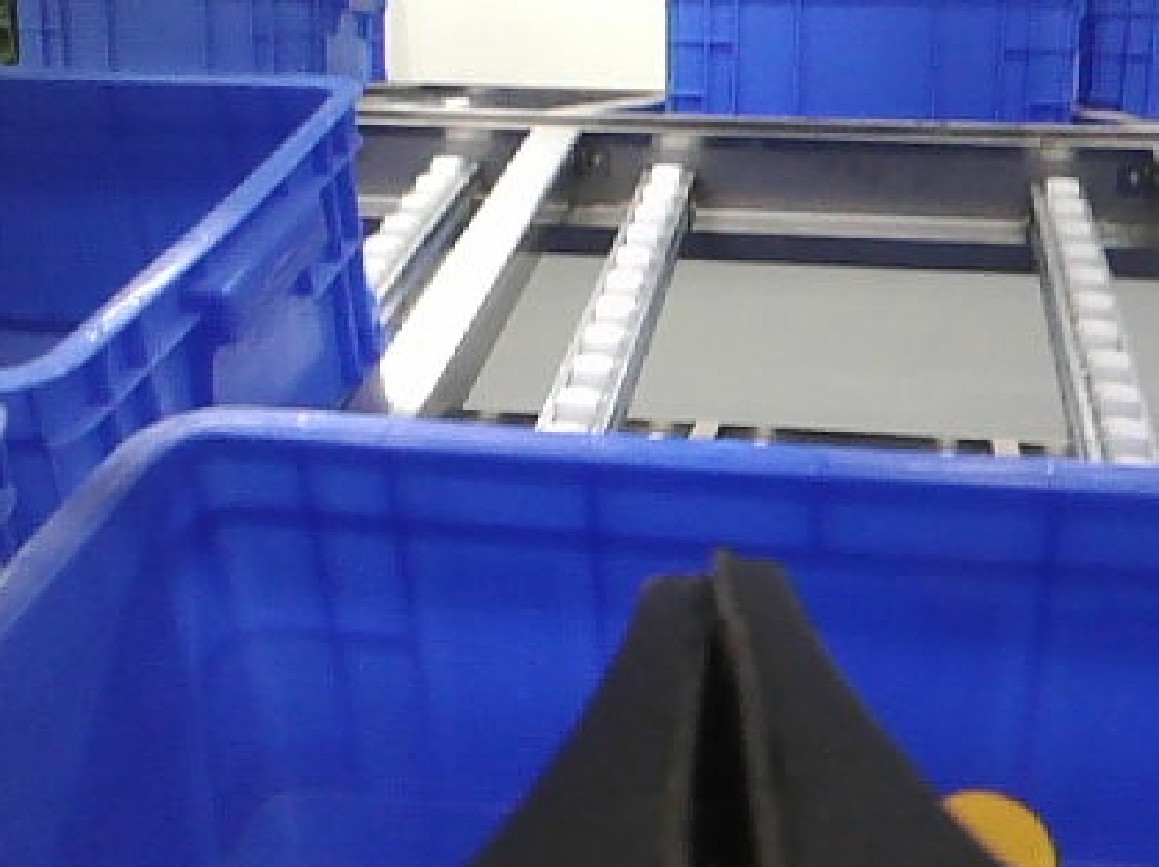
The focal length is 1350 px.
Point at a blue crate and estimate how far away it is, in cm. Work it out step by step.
Position in the image: (852, 42)
Endpoints: (668, 40), (1073, 45)
Apparent span = √((1073 - 668)² + (45 - 40)²) = 405 px
True span ≈ 38.3 cm
Distance from the camera = focal length × true span / apparent span = 1350 × 38.3 / 405 = 127.7 cm
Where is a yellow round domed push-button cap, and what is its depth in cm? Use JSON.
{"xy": [1007, 829], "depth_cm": 37.7}
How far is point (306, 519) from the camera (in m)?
0.43
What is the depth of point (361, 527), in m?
0.43
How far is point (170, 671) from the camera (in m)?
0.42
